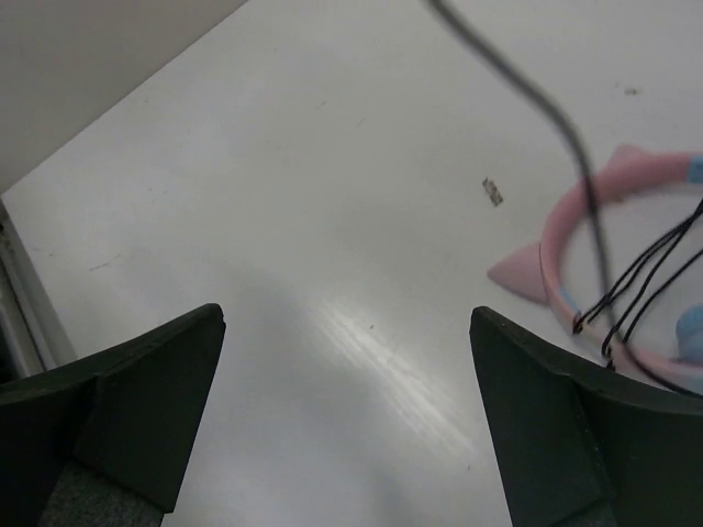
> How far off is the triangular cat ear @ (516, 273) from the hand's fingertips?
My estimate: 218 mm.
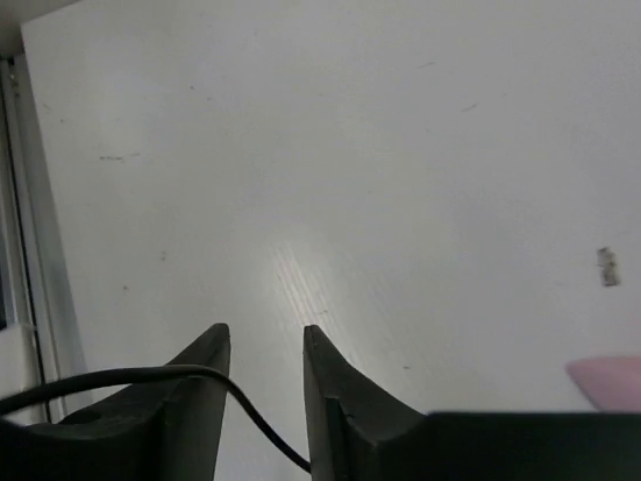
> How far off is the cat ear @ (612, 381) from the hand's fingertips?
My estimate: 250 mm.
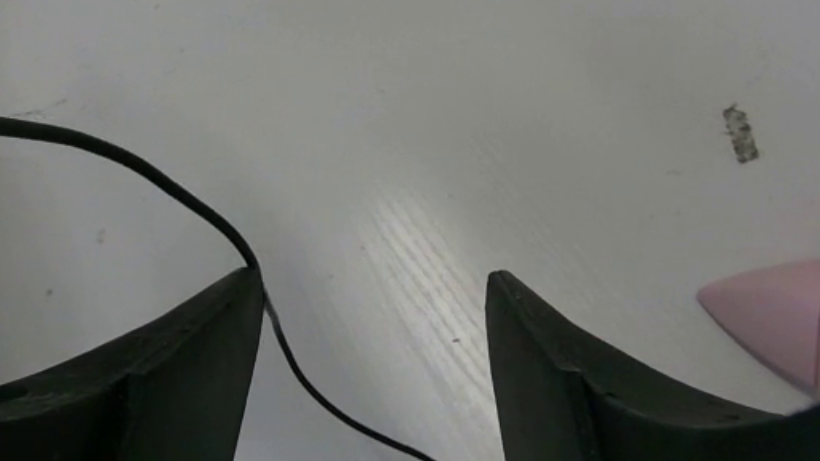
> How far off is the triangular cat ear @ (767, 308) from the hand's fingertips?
My estimate: 175 mm.
